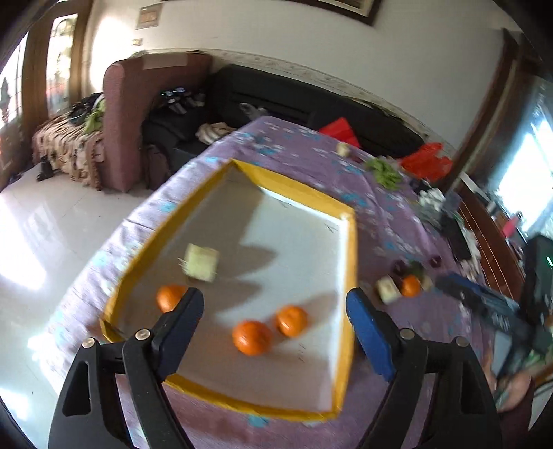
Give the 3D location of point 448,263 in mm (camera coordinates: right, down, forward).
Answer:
(440, 78, 404)

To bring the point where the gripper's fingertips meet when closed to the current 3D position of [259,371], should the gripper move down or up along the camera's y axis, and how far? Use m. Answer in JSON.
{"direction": "down", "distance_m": 0.103}

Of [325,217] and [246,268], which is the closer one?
[246,268]

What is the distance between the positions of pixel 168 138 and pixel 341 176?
1051 millimetres

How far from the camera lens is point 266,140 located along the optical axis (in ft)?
1.748

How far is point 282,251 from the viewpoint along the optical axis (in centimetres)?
29.2

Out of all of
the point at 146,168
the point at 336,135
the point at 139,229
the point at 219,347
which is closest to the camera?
the point at 219,347

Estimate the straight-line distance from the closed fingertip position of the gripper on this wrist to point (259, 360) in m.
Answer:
0.109

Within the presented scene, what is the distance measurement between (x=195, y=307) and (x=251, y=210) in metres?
0.238

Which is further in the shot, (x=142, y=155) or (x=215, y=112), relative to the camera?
(x=215, y=112)

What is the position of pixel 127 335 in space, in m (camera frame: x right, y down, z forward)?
(-0.147, 0.103, 0.154)

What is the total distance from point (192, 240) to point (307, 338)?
0.183 m

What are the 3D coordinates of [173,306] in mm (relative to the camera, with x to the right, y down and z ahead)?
(-92, 66, 167)

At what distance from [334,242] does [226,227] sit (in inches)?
6.67

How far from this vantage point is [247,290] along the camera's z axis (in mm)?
237

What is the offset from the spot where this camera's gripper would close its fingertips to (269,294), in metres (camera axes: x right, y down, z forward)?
(-0.006, 0.038, 0.111)

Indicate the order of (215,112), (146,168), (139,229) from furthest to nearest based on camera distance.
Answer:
(215,112), (146,168), (139,229)

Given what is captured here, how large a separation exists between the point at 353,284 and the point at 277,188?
0.676ft

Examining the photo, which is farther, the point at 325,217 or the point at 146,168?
the point at 146,168

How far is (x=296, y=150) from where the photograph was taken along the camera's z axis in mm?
542

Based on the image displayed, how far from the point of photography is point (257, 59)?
4.283ft

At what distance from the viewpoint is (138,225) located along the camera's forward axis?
0.792ft

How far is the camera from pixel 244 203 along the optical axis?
1.099ft

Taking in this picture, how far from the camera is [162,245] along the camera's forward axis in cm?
22.3

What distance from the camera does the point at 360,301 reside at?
0.098 m

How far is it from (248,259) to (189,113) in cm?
127.4

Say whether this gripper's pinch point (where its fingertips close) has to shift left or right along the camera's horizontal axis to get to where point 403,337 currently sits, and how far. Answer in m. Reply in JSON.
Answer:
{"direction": "right", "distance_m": 0.053}
